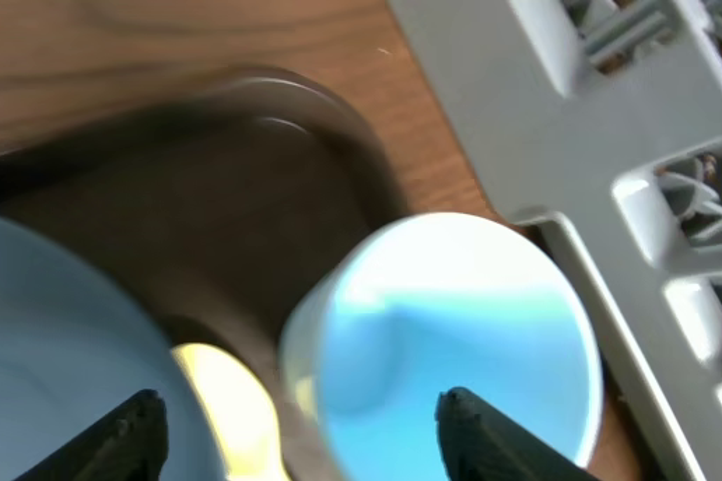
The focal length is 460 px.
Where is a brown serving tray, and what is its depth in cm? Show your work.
Location: (213, 193)
Edge pixels: (147, 309), (314, 84)
Span in the image = sqrt((314 - 147)^2 + (309 - 84)^2) = 280 px
True span: about 12.3 cm
Depth = focal length * true span / span in the image = 460 * 12.3 / 280 = 20.2 cm
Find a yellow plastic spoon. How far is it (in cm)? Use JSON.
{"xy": [234, 397], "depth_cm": 17.5}
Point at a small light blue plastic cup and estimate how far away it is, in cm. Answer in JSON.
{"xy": [501, 337], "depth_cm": 12.8}
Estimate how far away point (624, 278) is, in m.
0.172
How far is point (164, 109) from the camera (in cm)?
19.1
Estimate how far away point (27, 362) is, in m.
0.158
